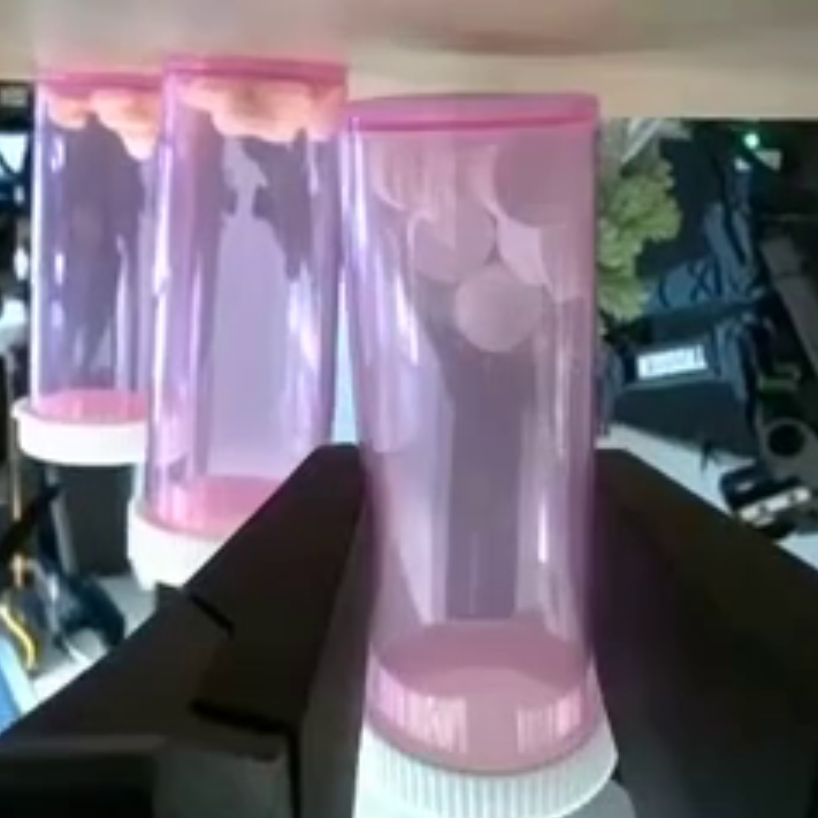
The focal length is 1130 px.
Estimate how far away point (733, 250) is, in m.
0.866
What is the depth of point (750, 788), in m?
0.071
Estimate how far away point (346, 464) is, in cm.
10.0
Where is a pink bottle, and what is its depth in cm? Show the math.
Position in the image: (471, 409)
Opposite edges: (366, 467), (590, 462)
Size in the image = √((590 - 366)² + (467 - 462)²) = 224 px
True size ≈ 1.9 cm
Depth = focal length · true size / size in the image = 1130 · 1.9 / 224 = 9.6 cm
